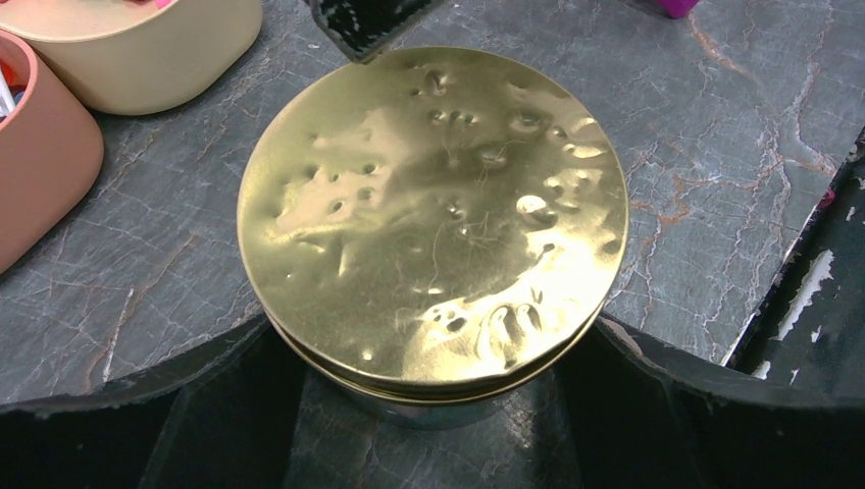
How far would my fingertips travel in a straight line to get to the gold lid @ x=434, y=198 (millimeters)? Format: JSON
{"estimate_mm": 65}

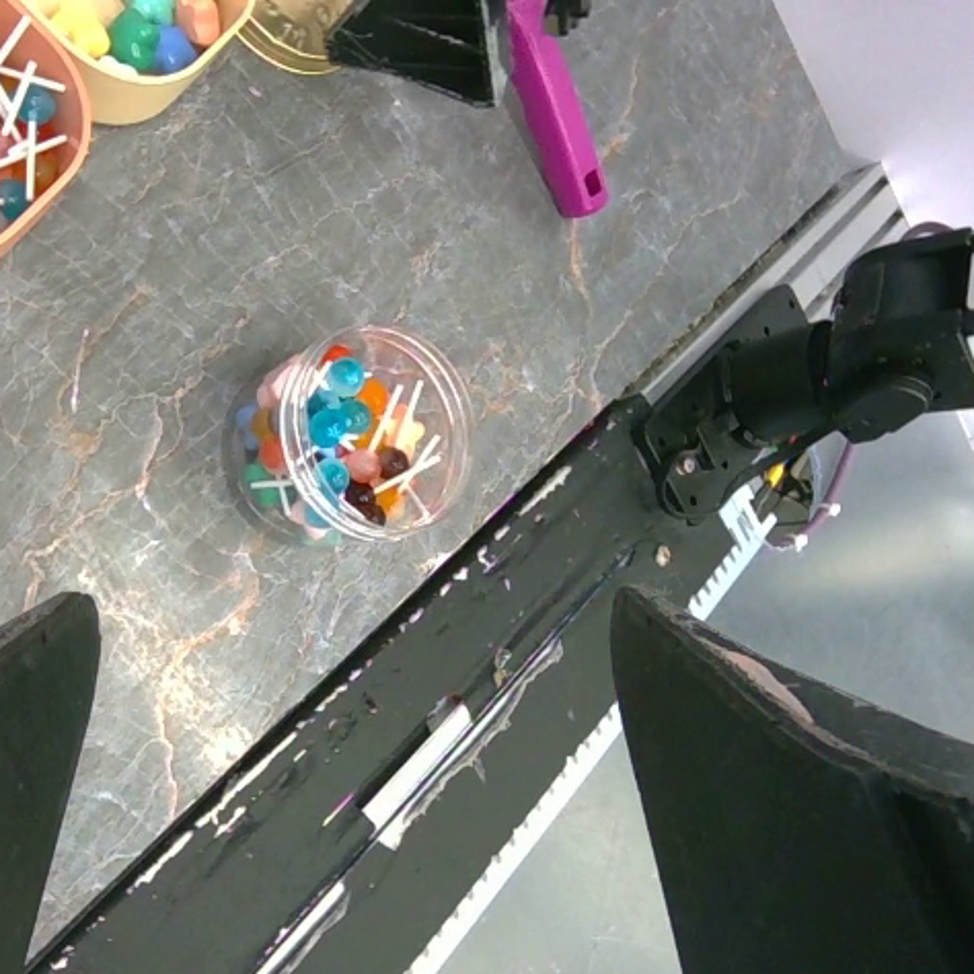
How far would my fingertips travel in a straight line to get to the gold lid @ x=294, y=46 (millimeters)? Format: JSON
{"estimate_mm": 339}

